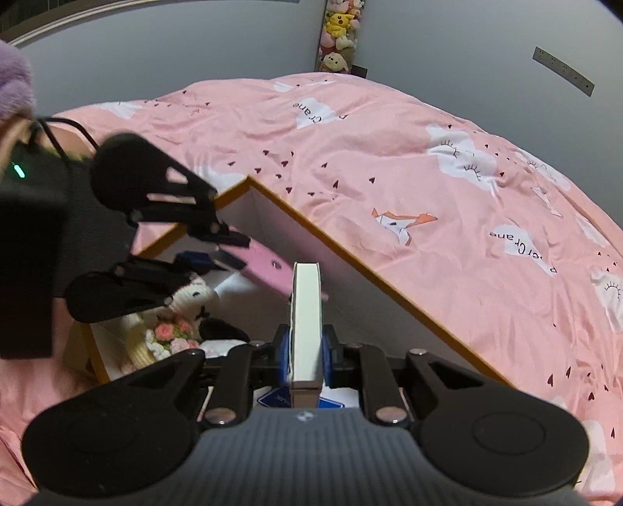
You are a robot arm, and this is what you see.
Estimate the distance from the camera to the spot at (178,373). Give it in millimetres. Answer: ~70 mm
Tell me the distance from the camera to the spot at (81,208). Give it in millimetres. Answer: ~116 mm
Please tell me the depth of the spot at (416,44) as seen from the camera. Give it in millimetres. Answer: ~1407 mm
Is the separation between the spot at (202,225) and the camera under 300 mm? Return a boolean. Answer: True
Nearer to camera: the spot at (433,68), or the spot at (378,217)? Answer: The spot at (378,217)
